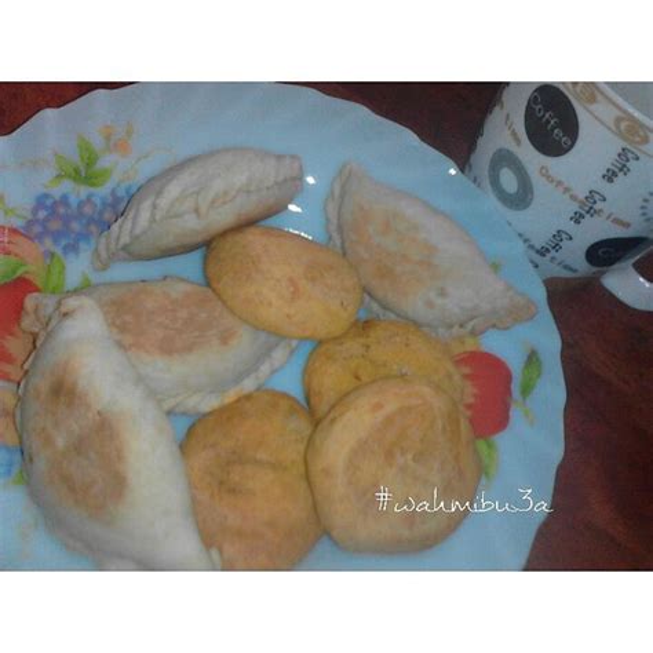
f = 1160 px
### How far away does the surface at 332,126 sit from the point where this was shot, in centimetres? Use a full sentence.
The surface at 332,126 appears at a camera distance of 51.0 cm.

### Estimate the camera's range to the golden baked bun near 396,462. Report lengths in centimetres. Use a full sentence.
The camera is separated from the golden baked bun near 396,462 by 43.2 cm.

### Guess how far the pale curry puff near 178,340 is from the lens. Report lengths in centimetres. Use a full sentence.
The camera is separated from the pale curry puff near 178,340 by 45.3 cm.

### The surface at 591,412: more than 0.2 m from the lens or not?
Yes

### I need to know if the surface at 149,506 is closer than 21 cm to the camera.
No

